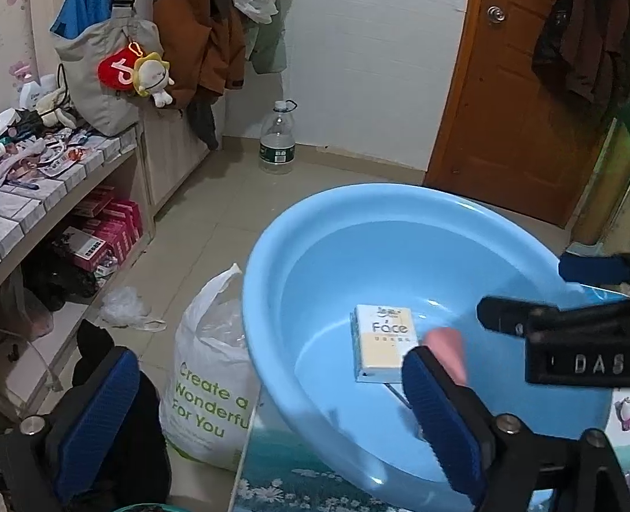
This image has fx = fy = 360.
Question: How far is the cluttered tiled shelf at (39, 201) from where the picture was taken, in cm? No need to be exact. Number only.
Answer: 56

Question: Are the camera and the white plastic bag at (207, 380) separated by more than 90 cm?
Answer: no

Question: What's the camera depth reading for the pack at (383, 343), in cm? No need to be exact. Number only.
Answer: 26

Question: What's the range from the camera to the wooden door at (531, 33), in cm? No need to be exact. Number only.
Answer: 111

